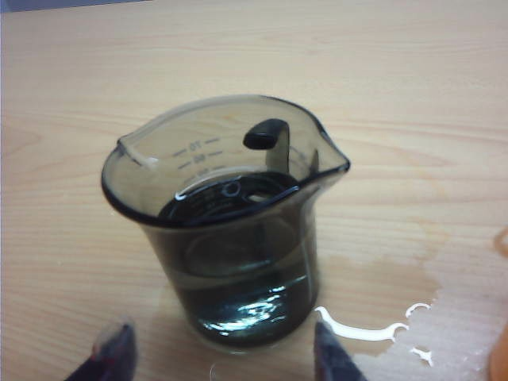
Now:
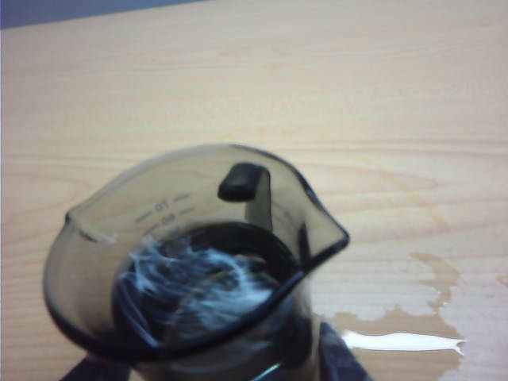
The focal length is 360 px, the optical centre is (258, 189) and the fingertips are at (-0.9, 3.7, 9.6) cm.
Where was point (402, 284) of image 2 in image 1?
[394, 239]
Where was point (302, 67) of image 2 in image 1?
[339, 54]
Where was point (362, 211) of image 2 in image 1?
[370, 179]
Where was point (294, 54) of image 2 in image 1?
[333, 43]
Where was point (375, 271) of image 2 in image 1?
[372, 227]
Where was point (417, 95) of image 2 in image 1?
[444, 86]
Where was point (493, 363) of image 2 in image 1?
[463, 306]
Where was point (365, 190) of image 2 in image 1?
[377, 163]
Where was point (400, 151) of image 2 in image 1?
[417, 133]
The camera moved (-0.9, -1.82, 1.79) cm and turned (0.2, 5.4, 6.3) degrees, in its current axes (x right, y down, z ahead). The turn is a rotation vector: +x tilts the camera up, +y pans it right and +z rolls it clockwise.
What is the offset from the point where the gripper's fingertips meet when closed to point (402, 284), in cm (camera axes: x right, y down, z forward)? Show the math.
In image 1: (394, 239)
Lens distortion: small
Corrected for the turn = (394, 239) rotated by (-0.2, -5.4, -6.3) degrees = (361, 226)
Disparity in y = 226 - 284 = -58 px
Pixels from centre = 226 - 189 = 37 px
Depth = (focal length · move down - pixels from centre · move ahead) / disparity = (360 · (-1.82) - 37 · 1.79) / (-58) = (-655.2 - 66.23) / (-58) = -721.43 / (-58) = 12.4 cm
Right of the camera = (x - centre x) · depth / focal length = (402 - 258) · 12.4 / 360 = 5.0 cm
Down from the camera = (y - centre y) · depth / focal length = (284 - 189) · 12.4 / 360 = 3.3 cm
From the fingertips = (right, down, depth) - fingertips = (5.0, 3.3, 12.4) - (-0.9, 3.7, 9.6) = (5.9, -0.4, 2.8) cm
Would closing now pinch that exact spot? no
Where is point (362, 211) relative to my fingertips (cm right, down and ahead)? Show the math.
In image 1: (370, 179)
Lens distortion: small
Corrected for the turn = (370, 179) rotated by (-0.2, -5.4, -6.3) degrees = (332, 170)
Disparity in y = 170 - 211 = -41 px
Pixels from centre = 170 - 189 = -19 px
Depth = (focal length · move down - pixels from centre · move ahead) / disparity = (360 · (-1.82) - (-19) · 1.79) / (-41) = (-655.2 - (-34.01)) / (-41) = -621.19 / (-41) = 15.2 cm
Right of the camera = (x - centre x) · depth / focal length = (362 - 258) · 15.2 / 360 = 4.4 cm
Down from the camera = (y - centre y) · depth / focal length = (211 - 189) · 15.2 / 360 = 0.9 cm
From the fingertips = (right, down, depth) - fingertips = (4.4, 0.9, 15.2) - (-0.9, 3.7, 9.6) = (5.3, -2.8, 5.6) cm
Would closing now pinch that exact spot? no
